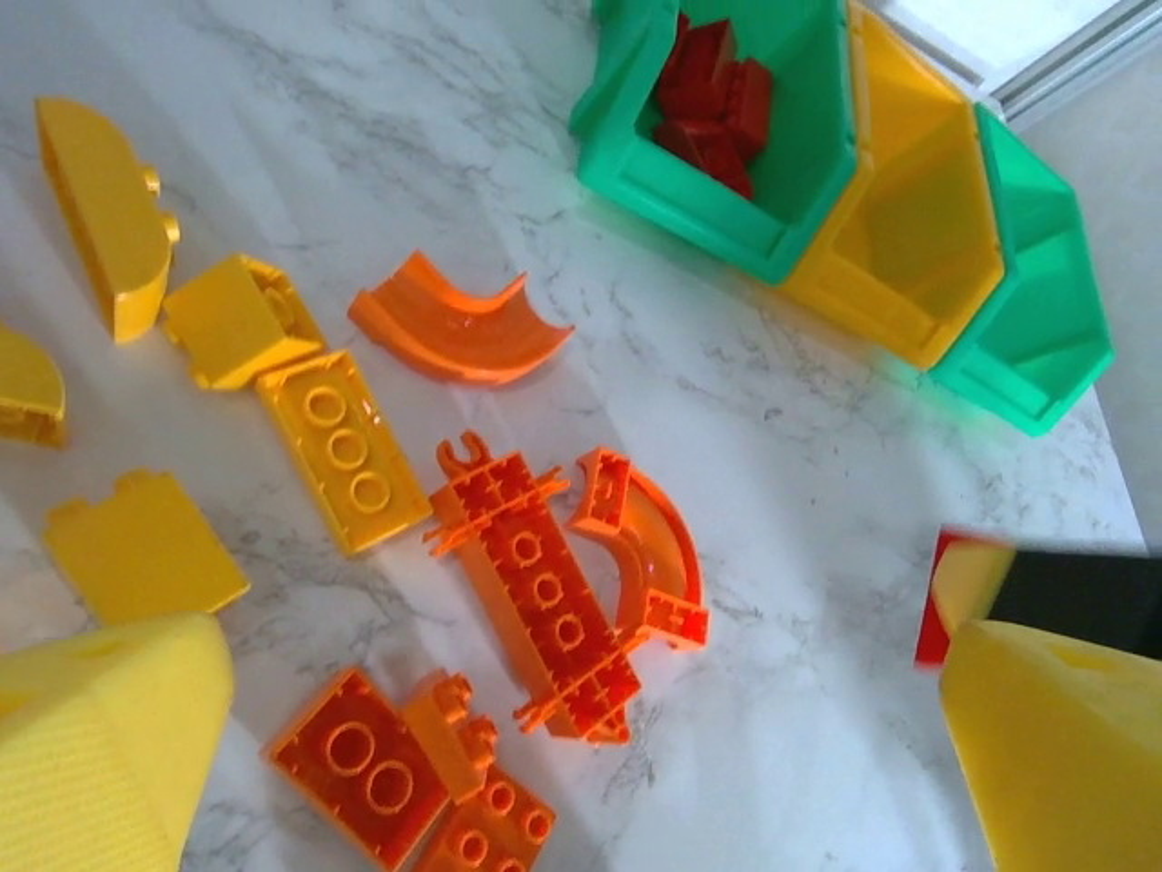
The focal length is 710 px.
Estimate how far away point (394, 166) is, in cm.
29.3
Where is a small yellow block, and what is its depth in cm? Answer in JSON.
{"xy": [142, 554], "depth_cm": 17.7}
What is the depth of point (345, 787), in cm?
19.4
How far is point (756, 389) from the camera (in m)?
0.370
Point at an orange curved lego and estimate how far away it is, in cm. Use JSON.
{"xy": [449, 335], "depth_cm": 26.5}
